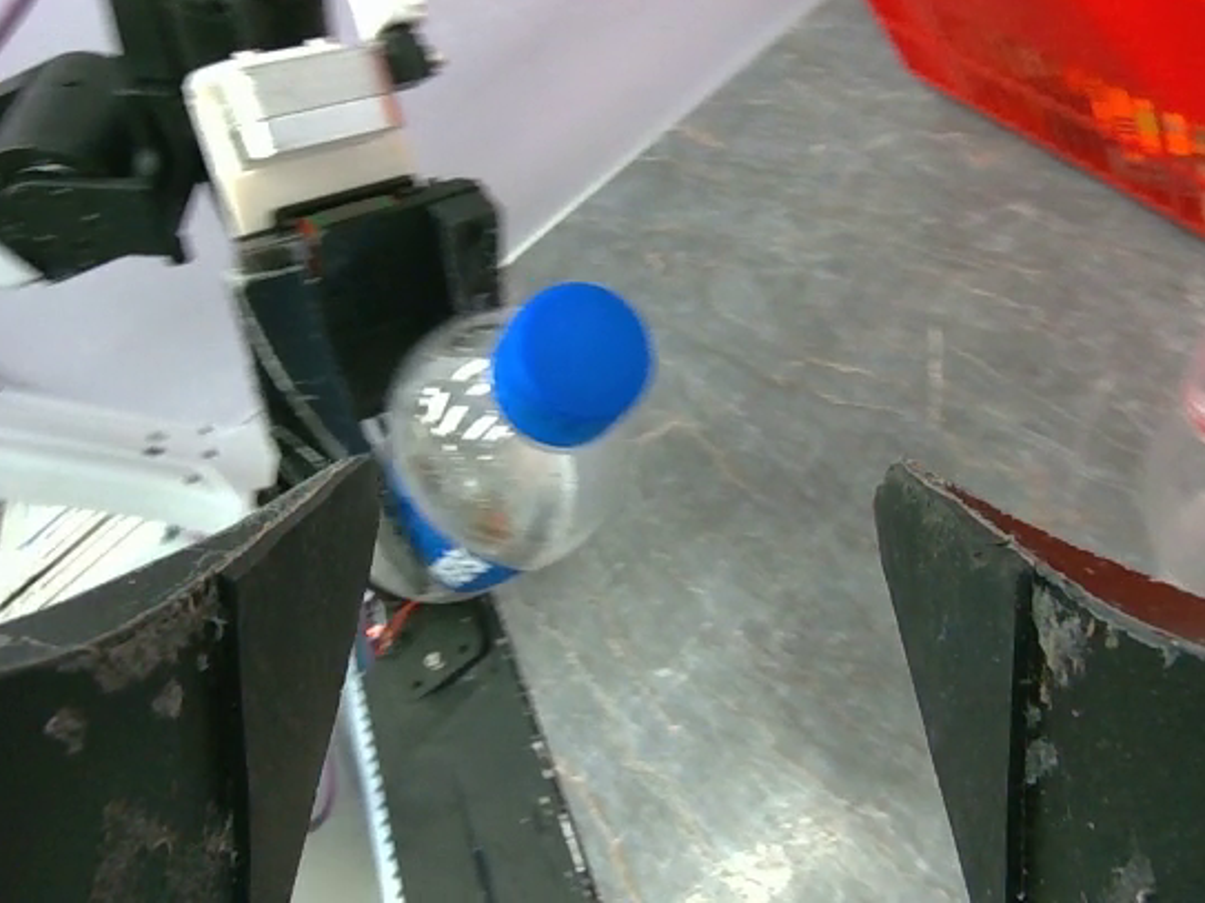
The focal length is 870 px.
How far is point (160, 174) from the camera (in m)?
0.329
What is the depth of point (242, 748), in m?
0.097
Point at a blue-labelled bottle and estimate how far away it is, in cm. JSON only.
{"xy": [511, 402], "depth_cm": 17.3}
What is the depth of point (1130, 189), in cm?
48.1
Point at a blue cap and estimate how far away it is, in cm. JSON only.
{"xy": [575, 349], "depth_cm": 17.0}
